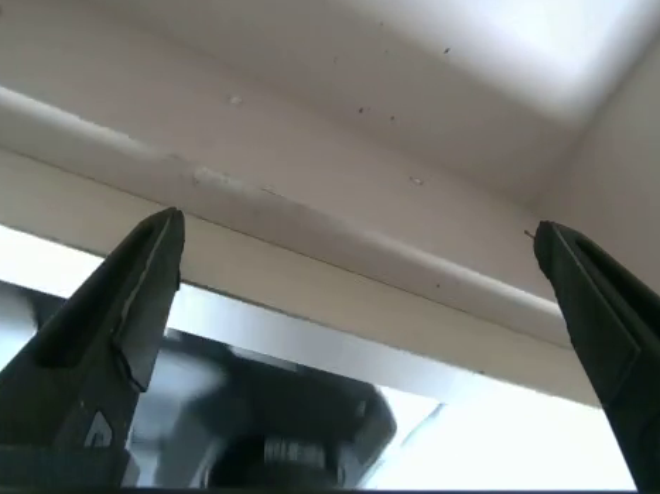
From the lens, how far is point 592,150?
0.896 feet

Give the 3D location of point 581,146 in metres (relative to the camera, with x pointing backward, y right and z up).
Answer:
(-0.283, 0.155, 0.062)

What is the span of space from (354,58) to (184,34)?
0.305 ft

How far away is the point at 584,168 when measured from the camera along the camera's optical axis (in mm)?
275

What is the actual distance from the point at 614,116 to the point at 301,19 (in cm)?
18.6

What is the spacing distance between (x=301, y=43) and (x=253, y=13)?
2.9 centimetres

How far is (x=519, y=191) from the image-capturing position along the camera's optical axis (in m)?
0.313

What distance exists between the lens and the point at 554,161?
0.983 ft

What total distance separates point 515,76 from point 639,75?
66 mm

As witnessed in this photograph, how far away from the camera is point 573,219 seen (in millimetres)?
268

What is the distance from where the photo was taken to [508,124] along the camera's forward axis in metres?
0.293

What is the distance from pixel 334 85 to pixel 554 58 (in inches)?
5.21

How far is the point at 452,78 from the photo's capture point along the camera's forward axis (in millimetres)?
272

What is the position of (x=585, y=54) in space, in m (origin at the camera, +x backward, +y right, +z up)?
(-0.270, 0.151, 0.114)

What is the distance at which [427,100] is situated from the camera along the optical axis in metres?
0.277

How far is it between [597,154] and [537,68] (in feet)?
0.204

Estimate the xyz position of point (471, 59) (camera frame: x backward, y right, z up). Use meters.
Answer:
(-0.268, 0.082, 0.109)

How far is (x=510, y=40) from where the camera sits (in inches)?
10.45
